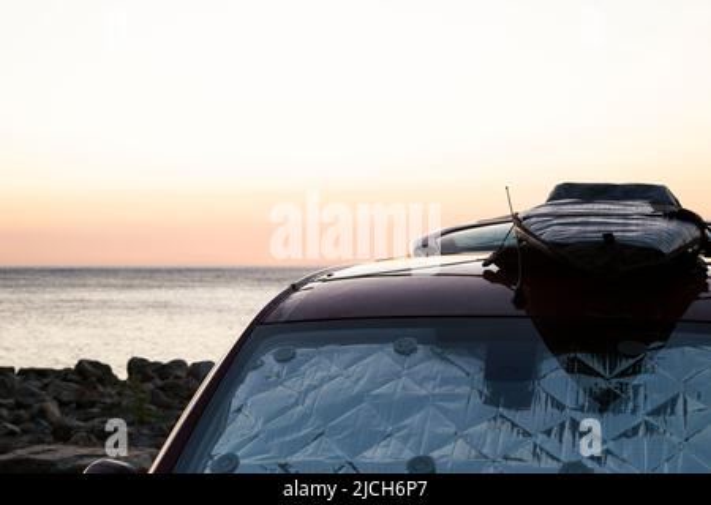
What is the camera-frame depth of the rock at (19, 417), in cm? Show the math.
Opposite edges: (7, 417), (31, 417)
Actual size across the view ≈ 36.2 cm
Size in pixels = 31 - 7 = 24 px
Focal length ≈ 1300 px
Distance = focal length · actual size / size in pixels = 1300 · 36.2 / 24 = 1960.8 cm
